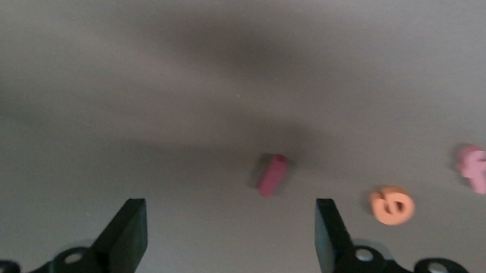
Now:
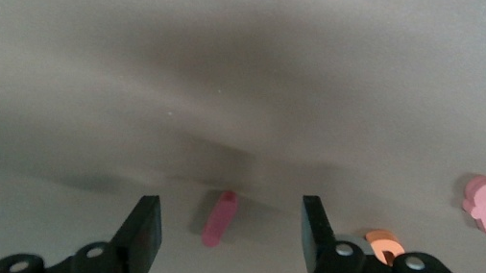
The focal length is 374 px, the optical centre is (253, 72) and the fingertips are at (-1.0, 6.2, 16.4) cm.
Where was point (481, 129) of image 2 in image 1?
[471, 109]
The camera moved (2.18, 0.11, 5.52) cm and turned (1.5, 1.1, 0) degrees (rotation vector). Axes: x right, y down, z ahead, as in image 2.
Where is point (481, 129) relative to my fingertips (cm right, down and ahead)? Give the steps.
Match in image 1: (471, 109)
Lens distortion: small
Without the rotation = (471, 109) rotated by (-1.5, -1.1, 0) degrees = (462, 118)
Parallax in x = 462 - 481 = -19 px
Pixels from centre = 462 - 253 = 209 px
Depth = (focal length × move right - pixels from centre × move ahead) / parallax = (374 × 2.18 - 209 × 5.52) / (-19) = (815.32 - 1153.68) / (-19) = -338.36 / (-19) = 17.8 cm
Right of the camera ≈ 11.0 cm
Down from the camera ≈ 2.7 cm
Offset = (right, down, depth) - fingertips = (11.0, 2.7, 17.8) - (-1.0, 6.2, 16.4) = (12.0, -3.5, 1.4) cm
If I closed now, would that point be between the fingertips? no
